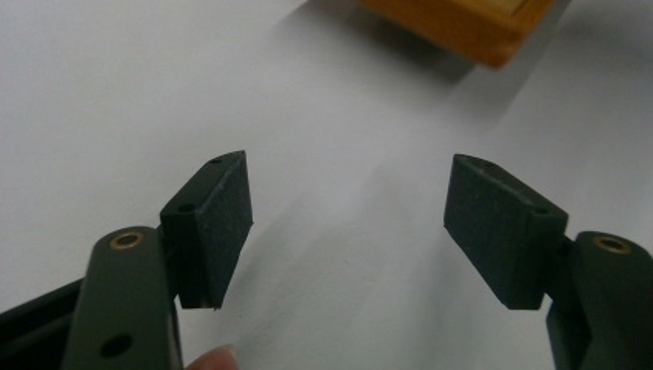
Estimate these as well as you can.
The estimated depth of the spot at (375, 262) from the camera is 12.2 centimeters.
The distance of the spot at (505, 309) from the spot at (334, 154) is about 8.7 centimeters.
Comparing how far the spot at (247, 222) and the spot at (636, 100) are from the camera, the farther is the spot at (636, 100).
The camera sees the spot at (505, 309) at a depth of 11.7 centimeters.
From the viewpoint of this photo, the spot at (334, 154) is 14.4 centimeters away.
From where the picture was taken, the spot at (382, 54) is about 17.8 centimeters away.
The depth of the spot at (535, 245) is 7.2 centimeters.
